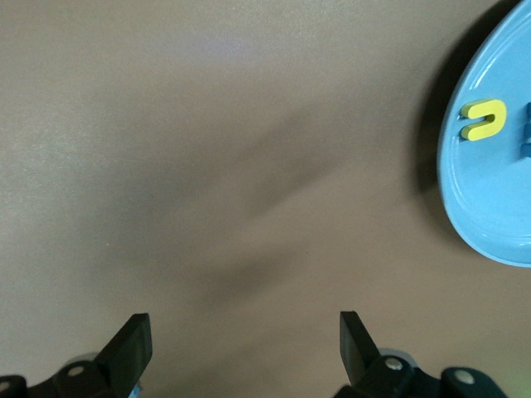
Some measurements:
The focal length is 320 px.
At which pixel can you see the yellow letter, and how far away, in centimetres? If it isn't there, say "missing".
(499, 114), 20 cm
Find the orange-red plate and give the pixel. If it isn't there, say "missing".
missing
